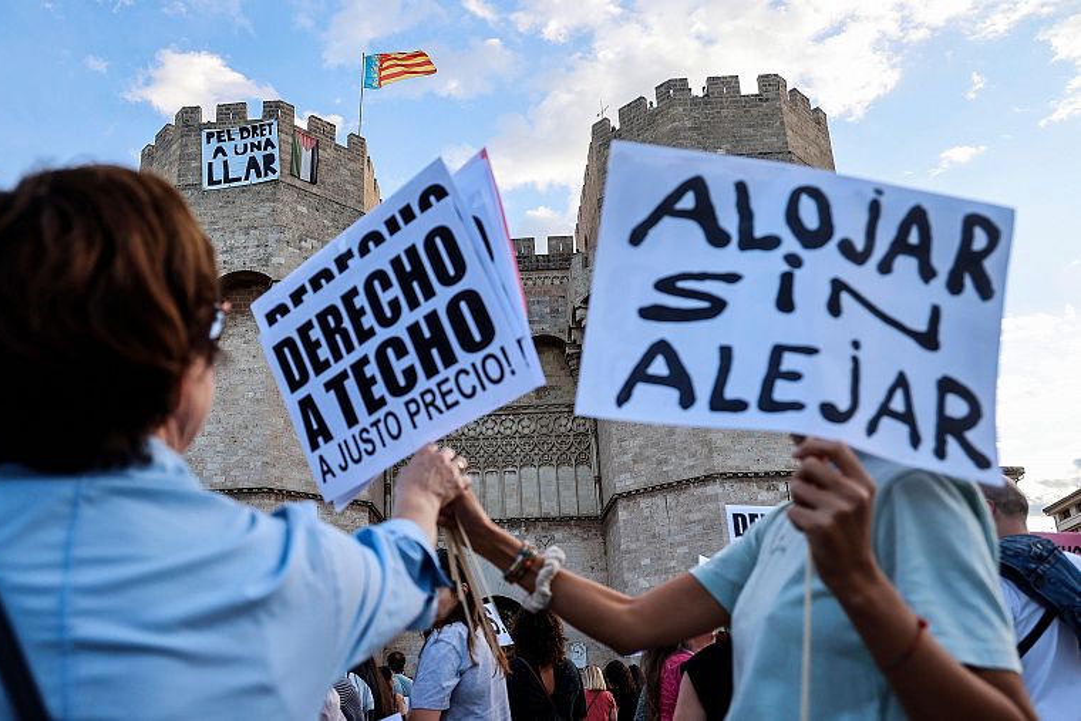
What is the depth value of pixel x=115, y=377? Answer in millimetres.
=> 1875 mm.
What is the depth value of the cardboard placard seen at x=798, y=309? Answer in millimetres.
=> 2001 mm.
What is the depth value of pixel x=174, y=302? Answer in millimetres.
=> 1886 mm.
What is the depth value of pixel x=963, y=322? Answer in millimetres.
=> 1993 mm.
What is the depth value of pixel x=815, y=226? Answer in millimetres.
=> 2014 mm.
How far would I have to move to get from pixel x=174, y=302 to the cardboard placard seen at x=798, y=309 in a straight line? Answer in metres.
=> 0.99 m.
